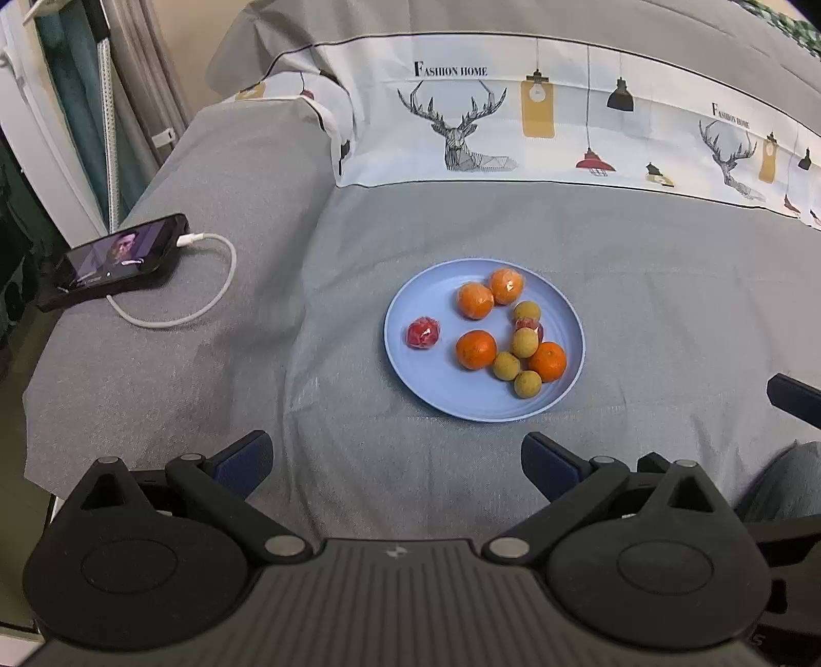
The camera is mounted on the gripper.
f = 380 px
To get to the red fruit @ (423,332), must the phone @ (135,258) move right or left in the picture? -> right
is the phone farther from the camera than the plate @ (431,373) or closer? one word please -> closer
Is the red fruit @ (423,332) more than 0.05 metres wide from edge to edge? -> no
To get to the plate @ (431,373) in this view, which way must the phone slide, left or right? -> right
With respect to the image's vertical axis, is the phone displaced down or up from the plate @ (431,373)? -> up
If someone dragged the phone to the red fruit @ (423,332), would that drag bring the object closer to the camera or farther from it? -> farther
